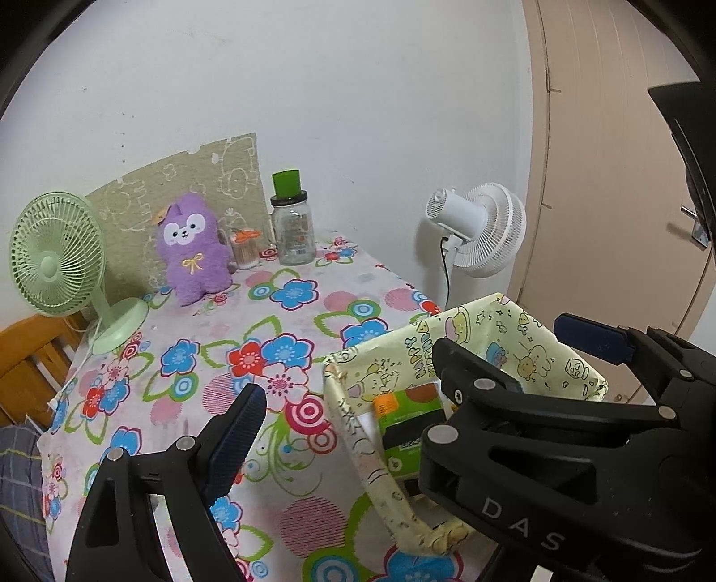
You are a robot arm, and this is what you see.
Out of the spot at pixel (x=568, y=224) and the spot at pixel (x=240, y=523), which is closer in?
the spot at pixel (x=240, y=523)
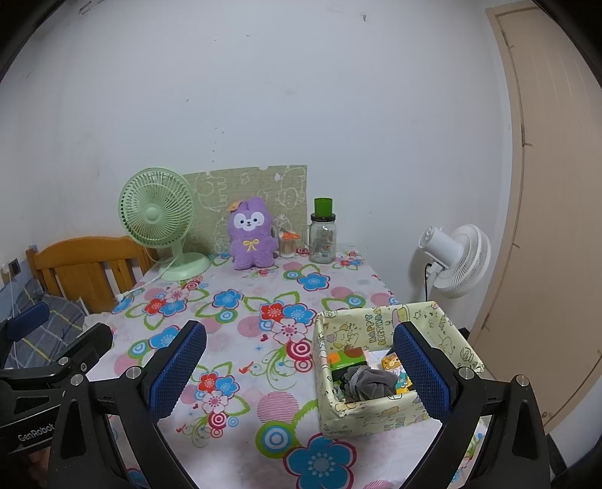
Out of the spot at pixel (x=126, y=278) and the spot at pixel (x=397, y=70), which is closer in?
the spot at pixel (x=397, y=70)
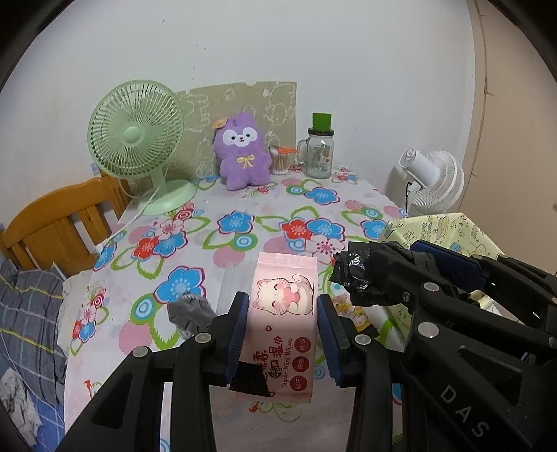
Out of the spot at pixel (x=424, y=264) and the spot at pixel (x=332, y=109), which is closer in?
the spot at pixel (x=424, y=264)
